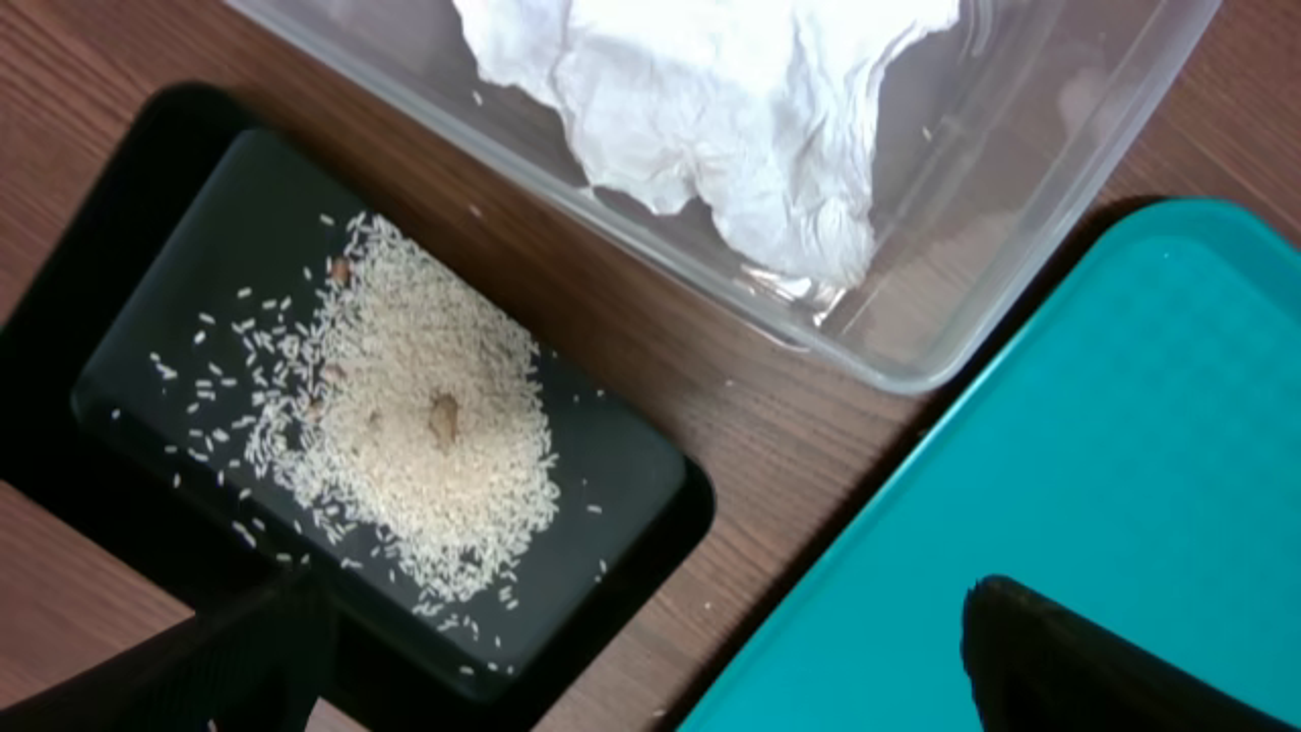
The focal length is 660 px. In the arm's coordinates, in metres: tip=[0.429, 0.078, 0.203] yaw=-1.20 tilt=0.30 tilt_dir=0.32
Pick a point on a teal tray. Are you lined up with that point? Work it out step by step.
Teal tray: pixel (1100, 478)
Spot straight below the gripper: (645, 373)
Error right in the image ≈ 0.214 m
Error up in the image ≈ -0.049 m
Image right, in the arm's axes = (cos(yaw), sin(yaw)) = (cos(-1.20), sin(-1.20)) = (0.362, -0.932)
Image up, in the arm's axes = (-sin(yaw), cos(yaw)) = (0.932, 0.362)
Move = error right × image right + error up × image up = 0.214 × (0.362, -0.932) + (-0.049) × (0.932, 0.362) = (0.032, -0.217) m
New position = tip + move = (0.429, 0.078) + (0.032, -0.217) = (0.461, -0.139) m
Distance to move = √(0.032² + (-0.217)²) = 0.219 m
Lined up (within 0.02 m)? 0.219 ≥ 0.02, so no
